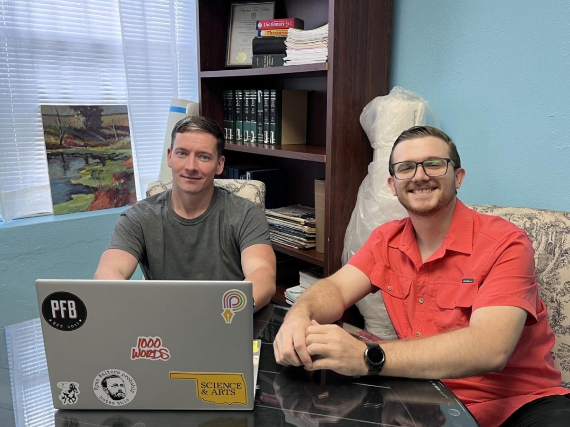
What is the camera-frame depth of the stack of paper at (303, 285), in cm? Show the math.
Edges: (285, 300), (320, 269)
Real size parallel to the image plane ≈ 23.7 cm
Size in pixels = √((320 - 285)² + (300 - 269)²) = 47 px
Focal length ≈ 480 px
Depth = focal length × real size / size in pixels = 480 × 23.7 / 47 = 242.0 cm
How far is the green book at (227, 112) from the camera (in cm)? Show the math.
Edges: (227, 90), (229, 140)
Real size parallel to the image plane ≈ 29.5 cm
Size in pixels = √((229 - 227)² + (140 - 90)²) = 50 px
Depth = focal length × real size / size in pixels = 480 × 29.5 / 50 = 283.2 cm
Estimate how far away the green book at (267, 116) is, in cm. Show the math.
Edges: (266, 89), (266, 144)
Real size parallel to the image plane ≈ 29.1 cm
Size in pixels = 144 - 89 = 55 px
Depth = focal length × real size / size in pixels = 480 × 29.1 / 55 = 254.0 cm
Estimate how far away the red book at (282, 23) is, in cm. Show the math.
Edges: (256, 24), (304, 23)
Real size parallel to the image plane ≈ 23.6 cm
Size in pixels = √((304 - 256)² + (24 - 23)²) = 48 px
Depth = focal length × real size / size in pixels = 480 × 23.6 / 48 = 236.0 cm
